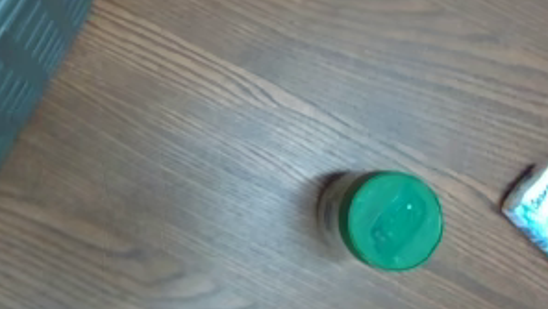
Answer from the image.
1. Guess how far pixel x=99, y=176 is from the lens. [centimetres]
45.8 cm
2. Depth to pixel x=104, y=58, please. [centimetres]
46.2 cm
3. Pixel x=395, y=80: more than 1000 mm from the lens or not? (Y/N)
N
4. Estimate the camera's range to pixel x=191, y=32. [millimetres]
475 mm
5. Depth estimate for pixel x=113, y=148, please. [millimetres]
461 mm
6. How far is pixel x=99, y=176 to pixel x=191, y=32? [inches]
5.3 in
